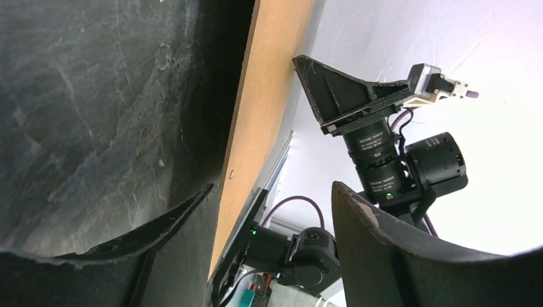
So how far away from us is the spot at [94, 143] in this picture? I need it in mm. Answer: roughly 101 millimetres
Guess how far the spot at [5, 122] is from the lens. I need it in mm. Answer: roughly 71 millimetres
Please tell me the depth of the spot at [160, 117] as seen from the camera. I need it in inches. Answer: roughly 5.3 inches
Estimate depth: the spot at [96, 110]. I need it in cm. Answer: roughly 9.7 centimetres
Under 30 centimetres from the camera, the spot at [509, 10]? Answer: no
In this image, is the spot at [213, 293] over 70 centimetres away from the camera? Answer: no
